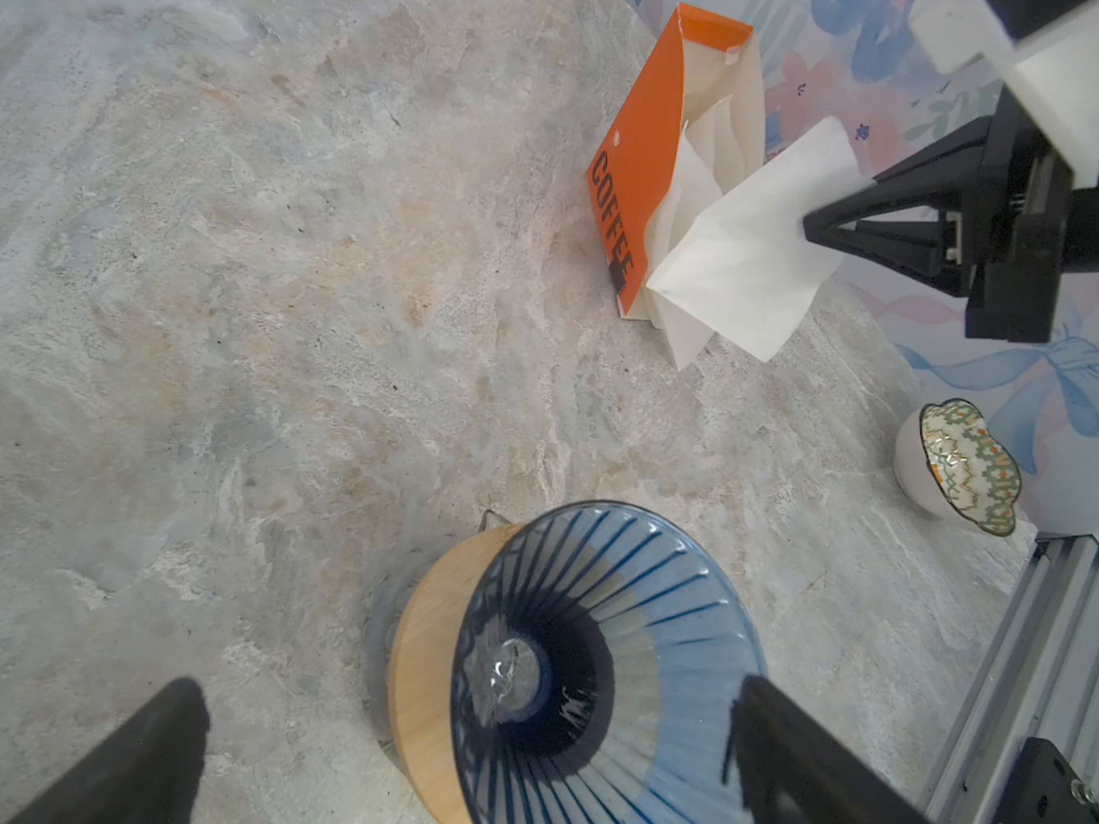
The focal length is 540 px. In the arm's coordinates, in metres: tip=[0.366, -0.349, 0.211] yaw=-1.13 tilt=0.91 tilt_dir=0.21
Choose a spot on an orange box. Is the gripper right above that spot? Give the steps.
Orange box: pixel (630, 171)
Going straight down, the gripper lands at: (348, 669)
Offset right in the image ≈ 0.161 m
Offset up in the image ≈ 0.290 m
Image right, in the arm's axes = (cos(yaw), sin(yaw)) = (cos(-1.13), sin(-1.13)) = (0.427, -0.904)
Image up, in the arm's axes = (-sin(yaw), cos(yaw)) = (0.904, 0.427)
Move = offset right · image right + offset up · image up = 0.161 · (0.427, -0.904) + 0.290 · (0.904, 0.427) = (0.331, -0.022) m
Target = tip + move = (0.366, -0.349) + (0.331, -0.022) = (0.697, -0.371) m
Length of the move = √(0.331² + (-0.022)²) = 0.332 m
Lined up (within 0.02 m)? 0.332 ≥ 0.02, so no
